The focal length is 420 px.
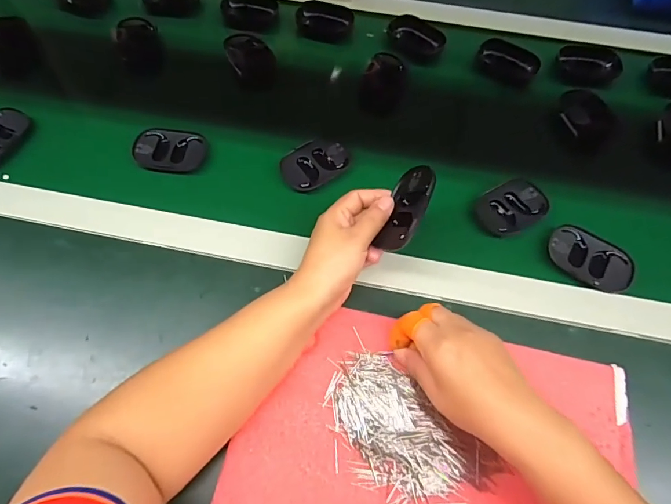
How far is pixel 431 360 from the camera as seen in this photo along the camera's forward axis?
351 millimetres

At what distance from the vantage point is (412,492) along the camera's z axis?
36.7 cm

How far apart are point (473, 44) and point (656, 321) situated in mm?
417

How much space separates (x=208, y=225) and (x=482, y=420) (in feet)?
1.084

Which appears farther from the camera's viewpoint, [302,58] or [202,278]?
[302,58]

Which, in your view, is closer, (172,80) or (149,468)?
(149,468)

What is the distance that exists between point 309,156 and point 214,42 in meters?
0.280

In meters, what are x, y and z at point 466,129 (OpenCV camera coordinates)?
(0.188, -0.181, 0.606)

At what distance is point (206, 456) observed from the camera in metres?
0.341

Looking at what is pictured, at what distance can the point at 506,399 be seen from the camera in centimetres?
32.2

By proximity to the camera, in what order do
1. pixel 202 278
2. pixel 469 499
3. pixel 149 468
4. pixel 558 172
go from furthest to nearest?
1. pixel 558 172
2. pixel 202 278
3. pixel 469 499
4. pixel 149 468

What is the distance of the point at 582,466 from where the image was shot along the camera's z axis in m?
0.309

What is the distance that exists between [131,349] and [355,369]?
21.8cm

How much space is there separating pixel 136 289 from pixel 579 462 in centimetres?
40.7

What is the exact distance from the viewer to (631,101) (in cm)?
57.6

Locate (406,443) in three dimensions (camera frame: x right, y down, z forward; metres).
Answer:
(0.060, 0.164, 0.378)

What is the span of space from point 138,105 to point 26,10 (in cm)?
34.4

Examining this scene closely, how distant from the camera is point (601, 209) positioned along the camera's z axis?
1.849ft

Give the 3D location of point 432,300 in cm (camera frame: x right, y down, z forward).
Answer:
(10.0, 4.8, 44.5)

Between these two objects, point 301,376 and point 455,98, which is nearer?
point 301,376

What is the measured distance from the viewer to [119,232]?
1.482ft

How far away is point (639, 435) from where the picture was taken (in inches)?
16.48

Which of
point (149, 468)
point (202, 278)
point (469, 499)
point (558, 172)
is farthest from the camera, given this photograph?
point (558, 172)
